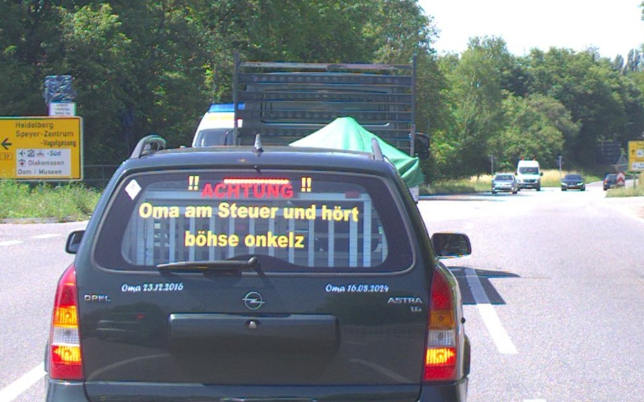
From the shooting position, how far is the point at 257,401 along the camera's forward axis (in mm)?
7949

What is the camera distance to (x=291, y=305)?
8.00m

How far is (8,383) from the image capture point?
13.3 meters

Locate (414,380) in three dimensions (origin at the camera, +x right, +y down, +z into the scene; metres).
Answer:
(0.34, 0.65, 8.01)

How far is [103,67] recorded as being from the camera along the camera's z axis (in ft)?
261

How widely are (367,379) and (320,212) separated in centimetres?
114

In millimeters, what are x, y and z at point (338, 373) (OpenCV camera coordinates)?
(58, 610, 7823)

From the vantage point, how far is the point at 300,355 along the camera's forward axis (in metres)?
7.94

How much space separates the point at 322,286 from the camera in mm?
8008

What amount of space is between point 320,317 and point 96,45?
70046mm

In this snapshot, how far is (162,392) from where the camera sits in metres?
7.97

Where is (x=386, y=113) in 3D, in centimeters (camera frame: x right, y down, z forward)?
(73, -97, 2476)

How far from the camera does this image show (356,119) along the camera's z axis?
23.1 m

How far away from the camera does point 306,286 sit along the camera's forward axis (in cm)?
801

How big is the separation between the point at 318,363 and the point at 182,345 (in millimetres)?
497

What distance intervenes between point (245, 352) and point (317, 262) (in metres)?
0.89
